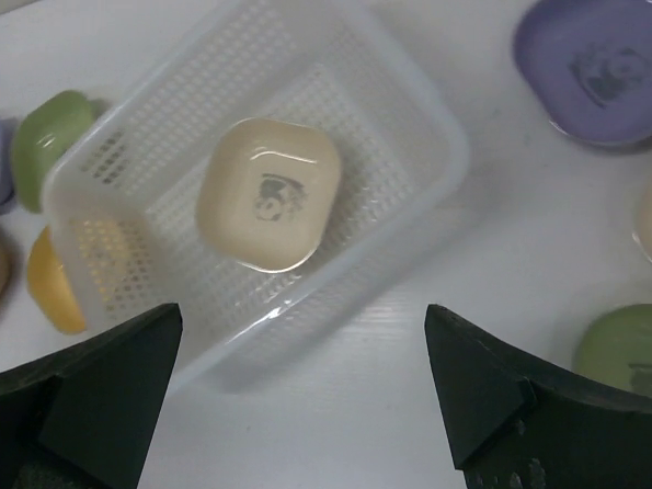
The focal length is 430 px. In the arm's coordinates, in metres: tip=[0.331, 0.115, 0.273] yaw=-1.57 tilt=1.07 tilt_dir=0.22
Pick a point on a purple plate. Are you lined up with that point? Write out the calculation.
Purple plate: at (586, 54)
Going straight down, the gripper lands at: (419, 324)
Gap right in the picture ≈ 0.151 m
Gap up in the picture ≈ 0.230 m
Picture right, in the arm's axes = (cos(yaw), sin(yaw)) = (cos(-1.57), sin(-1.57)) = (0.001, -1.000)
Picture up, in the arm's axes = (-sin(yaw), cos(yaw)) = (1.000, 0.001)
Move = gap right × picture right + gap up × picture up = 0.151 × (0.001, -1.000) + 0.230 × (1.000, 0.001) = (0.230, -0.151) m
New position = tip + move = (0.331, 0.115) + (0.230, -0.151) = (0.561, -0.036) m
Length of the move = √(0.230² + (-0.151)²) = 0.275 m
Lined up (within 0.02 m)? 0.275 ≥ 0.02, so no
